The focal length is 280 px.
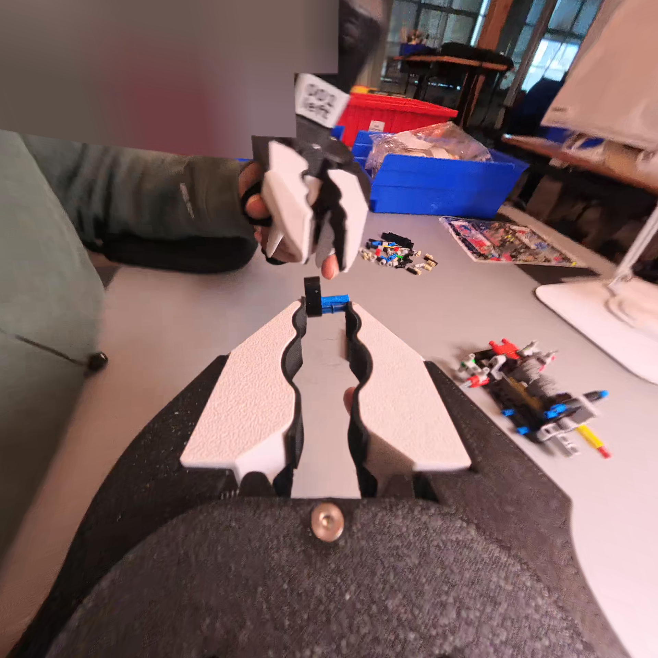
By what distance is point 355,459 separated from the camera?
18.6cm

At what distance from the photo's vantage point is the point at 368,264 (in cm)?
39.4

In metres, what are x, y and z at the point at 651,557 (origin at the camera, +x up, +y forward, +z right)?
(-0.140, 0.169, 0.197)

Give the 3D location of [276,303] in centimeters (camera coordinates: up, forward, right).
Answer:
(2.9, 31.2, -6.0)

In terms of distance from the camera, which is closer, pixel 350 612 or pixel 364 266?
pixel 350 612

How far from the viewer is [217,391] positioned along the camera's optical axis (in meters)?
0.081

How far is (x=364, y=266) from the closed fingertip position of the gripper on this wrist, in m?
0.255

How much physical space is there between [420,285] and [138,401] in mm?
329

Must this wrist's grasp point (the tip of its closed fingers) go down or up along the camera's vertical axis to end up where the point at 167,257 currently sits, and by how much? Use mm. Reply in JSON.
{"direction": "up", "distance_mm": 72}

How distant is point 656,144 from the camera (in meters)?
0.287

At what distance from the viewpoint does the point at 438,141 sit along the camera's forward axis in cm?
59.6

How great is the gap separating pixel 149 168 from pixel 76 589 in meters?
0.373

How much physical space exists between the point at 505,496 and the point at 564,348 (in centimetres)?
33.2

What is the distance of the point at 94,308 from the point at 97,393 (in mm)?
92

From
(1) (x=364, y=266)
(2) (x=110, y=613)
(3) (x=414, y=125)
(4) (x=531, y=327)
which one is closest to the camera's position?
(2) (x=110, y=613)

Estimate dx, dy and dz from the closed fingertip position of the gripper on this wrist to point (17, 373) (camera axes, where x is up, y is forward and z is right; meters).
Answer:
(-0.042, 0.020, -0.194)

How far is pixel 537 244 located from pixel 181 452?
630mm

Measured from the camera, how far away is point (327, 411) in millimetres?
221

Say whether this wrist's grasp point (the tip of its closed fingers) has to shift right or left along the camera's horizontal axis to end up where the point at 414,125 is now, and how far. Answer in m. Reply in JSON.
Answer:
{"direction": "right", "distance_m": 0.236}

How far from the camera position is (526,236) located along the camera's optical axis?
0.527 meters

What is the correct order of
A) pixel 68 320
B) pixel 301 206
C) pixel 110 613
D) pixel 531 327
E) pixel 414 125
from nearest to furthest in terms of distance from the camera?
pixel 110 613, pixel 301 206, pixel 68 320, pixel 531 327, pixel 414 125

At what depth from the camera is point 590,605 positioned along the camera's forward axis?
4.4 centimetres

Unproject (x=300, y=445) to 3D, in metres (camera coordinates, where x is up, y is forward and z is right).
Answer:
(-0.078, 0.184, -0.019)

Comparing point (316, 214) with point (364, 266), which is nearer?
point (316, 214)

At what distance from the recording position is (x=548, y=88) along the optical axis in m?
2.702

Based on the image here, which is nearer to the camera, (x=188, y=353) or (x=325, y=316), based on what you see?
(x=188, y=353)

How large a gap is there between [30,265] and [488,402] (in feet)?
1.219
